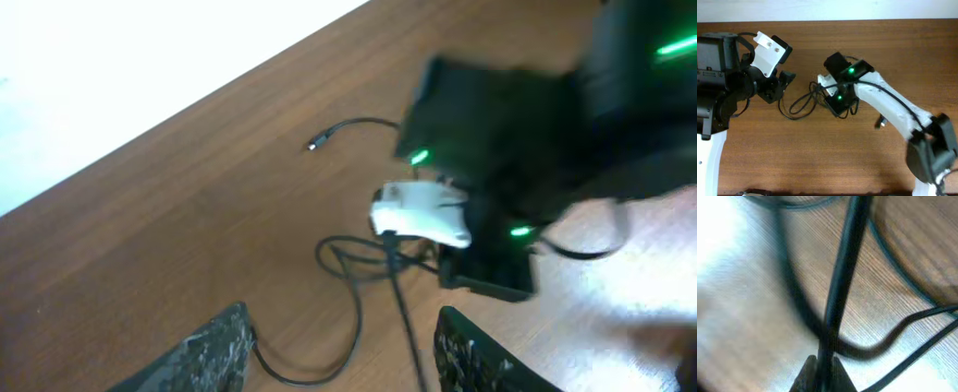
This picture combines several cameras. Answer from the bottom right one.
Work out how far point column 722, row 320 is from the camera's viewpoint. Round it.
About 25 cm from the camera.

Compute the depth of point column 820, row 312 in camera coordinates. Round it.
Its depth is about 21 cm.

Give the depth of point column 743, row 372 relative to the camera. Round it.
Its depth is about 27 cm.

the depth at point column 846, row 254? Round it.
18 cm from the camera.

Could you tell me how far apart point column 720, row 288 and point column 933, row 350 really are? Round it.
23 cm

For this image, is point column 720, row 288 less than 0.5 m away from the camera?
Yes.

